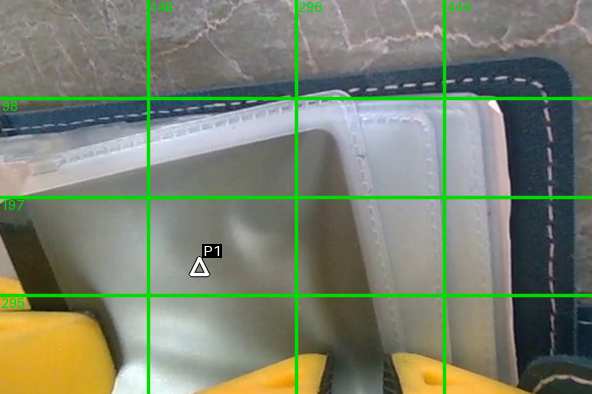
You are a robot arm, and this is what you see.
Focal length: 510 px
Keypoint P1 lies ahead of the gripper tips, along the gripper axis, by 0.9cm.
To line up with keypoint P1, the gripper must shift left.
